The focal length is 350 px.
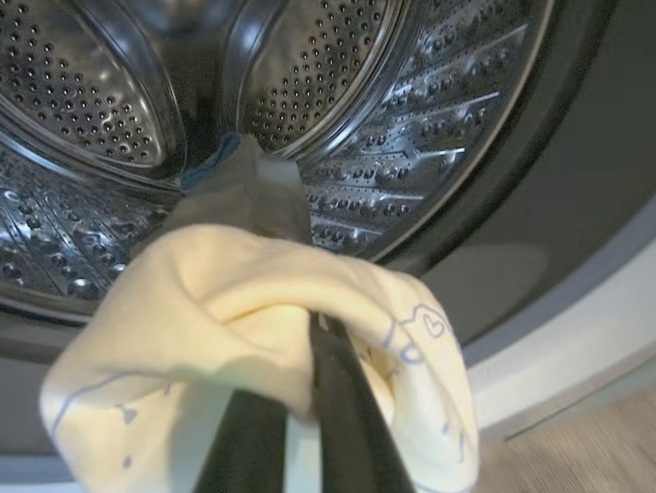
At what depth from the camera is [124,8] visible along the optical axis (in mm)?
314

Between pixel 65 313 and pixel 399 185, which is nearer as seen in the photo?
pixel 65 313

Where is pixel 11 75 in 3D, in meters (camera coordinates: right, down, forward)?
(-0.336, -0.182, 0.327)

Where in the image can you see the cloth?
(221, 294)

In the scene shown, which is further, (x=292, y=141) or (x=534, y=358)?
(x=292, y=141)

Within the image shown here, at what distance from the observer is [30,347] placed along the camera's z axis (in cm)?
16.9

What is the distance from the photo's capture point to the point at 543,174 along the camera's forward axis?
0.16 metres

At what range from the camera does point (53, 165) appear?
0.38 m

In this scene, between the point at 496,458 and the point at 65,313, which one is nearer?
the point at 65,313

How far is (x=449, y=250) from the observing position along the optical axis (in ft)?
0.65

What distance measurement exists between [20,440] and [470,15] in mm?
442

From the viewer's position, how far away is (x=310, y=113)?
1.482 ft

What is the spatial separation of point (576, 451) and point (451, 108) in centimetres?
55.8

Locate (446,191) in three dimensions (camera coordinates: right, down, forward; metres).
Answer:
(0.071, -0.033, 0.210)

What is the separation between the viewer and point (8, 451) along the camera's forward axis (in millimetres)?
132

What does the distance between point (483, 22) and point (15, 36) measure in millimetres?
457

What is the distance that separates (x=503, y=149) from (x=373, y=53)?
30.6cm

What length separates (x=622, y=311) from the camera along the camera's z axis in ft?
0.66

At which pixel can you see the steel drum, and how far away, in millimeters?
[67, 96], 359 millimeters
